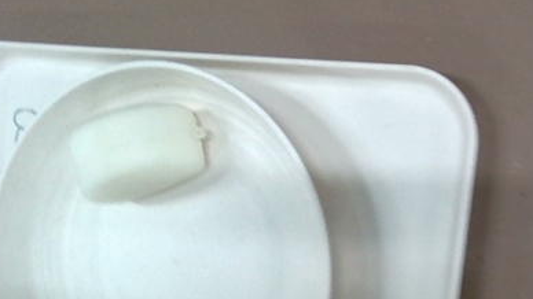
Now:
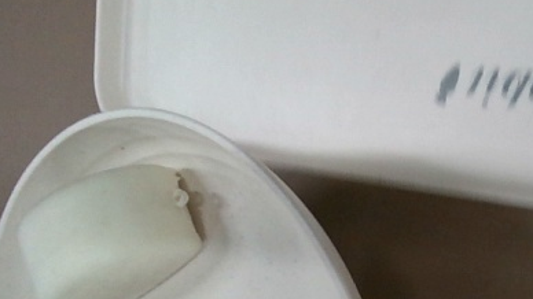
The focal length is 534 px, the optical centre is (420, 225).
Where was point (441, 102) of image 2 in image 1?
out of view
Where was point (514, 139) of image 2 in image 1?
out of view
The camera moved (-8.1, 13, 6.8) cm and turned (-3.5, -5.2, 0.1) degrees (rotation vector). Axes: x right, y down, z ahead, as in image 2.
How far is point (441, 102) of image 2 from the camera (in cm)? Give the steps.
Same point in image 1: out of view, so can't triangulate
Depth by eye ~ 22.7 cm
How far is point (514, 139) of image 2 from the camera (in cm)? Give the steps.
Same point in image 1: out of view, so can't triangulate
Depth by eye ~ 21.9 cm
